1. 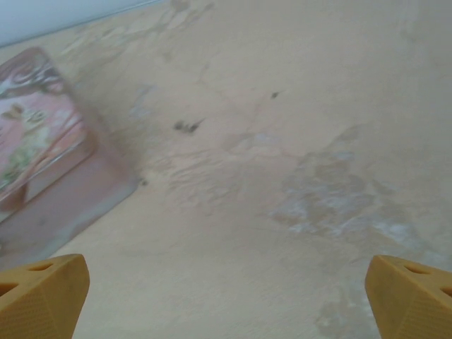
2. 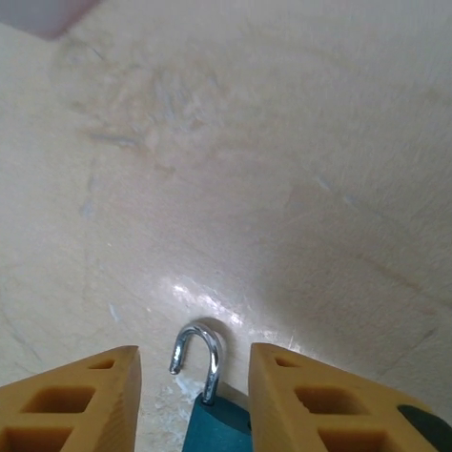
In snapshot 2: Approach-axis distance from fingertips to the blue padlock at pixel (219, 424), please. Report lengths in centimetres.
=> Around 1.1 cm to go.
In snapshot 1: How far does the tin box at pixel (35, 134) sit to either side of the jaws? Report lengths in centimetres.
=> Close to 15.3 cm left.
